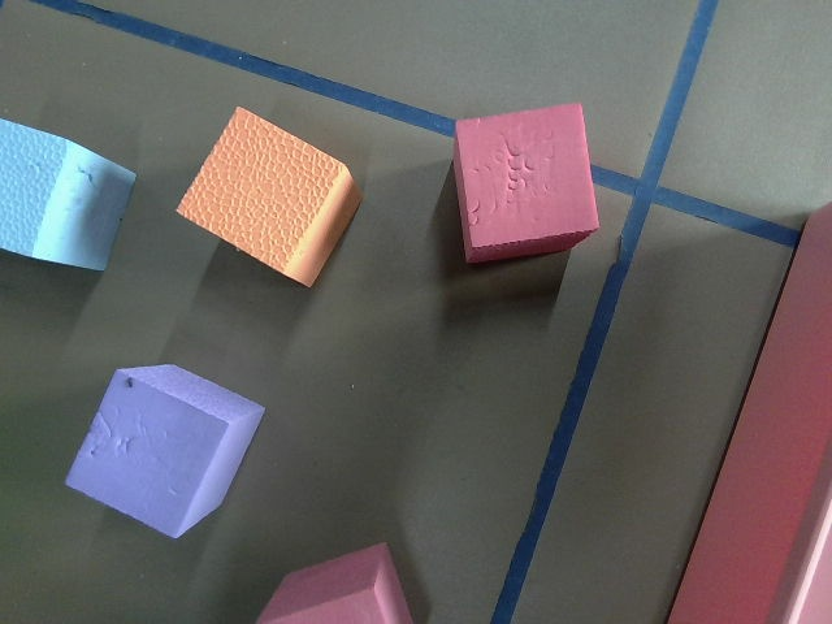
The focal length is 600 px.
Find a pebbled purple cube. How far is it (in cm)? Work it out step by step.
Pixel: (163, 449)
Opposite edges: (96, 415), (231, 478)
Size in pixels = sqrt((231 - 96)**2 + (478 - 415)**2) = 149 px
Physical size ~ 7.5 cm
Depth = focal length * physical size / size in pixels = 600 * 7.5 / 149 = 30.2 cm
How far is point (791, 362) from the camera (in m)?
0.293
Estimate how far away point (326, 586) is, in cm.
29.3
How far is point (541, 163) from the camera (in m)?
0.282
